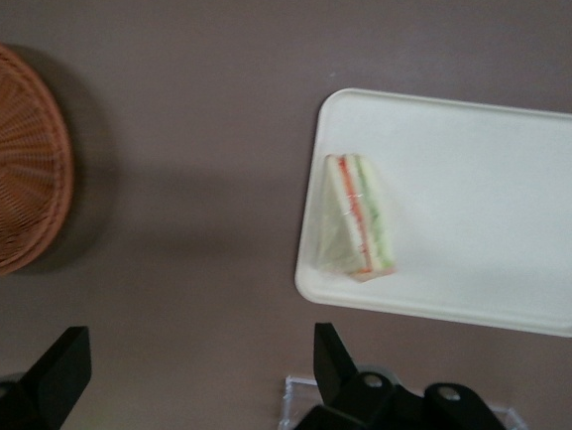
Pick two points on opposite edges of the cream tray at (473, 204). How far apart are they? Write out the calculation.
True size ~ 26.9 cm
Edges: (431, 318), (460, 102)
Size in the image = sqrt((460 - 431)**2 + (318 - 102)**2) = 218 px
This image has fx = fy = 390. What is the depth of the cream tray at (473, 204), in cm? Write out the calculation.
Distance from the camera = focal length * true size / size in the image = 390 * 26.9 / 218 = 48.1 cm
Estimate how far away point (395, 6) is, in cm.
42.7
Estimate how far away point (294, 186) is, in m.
0.475
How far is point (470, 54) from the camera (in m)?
0.430
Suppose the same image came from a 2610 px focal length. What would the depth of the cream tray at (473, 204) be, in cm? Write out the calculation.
Distance from the camera = focal length * true size / size in the image = 2610 * 26.9 / 218 = 322.1 cm
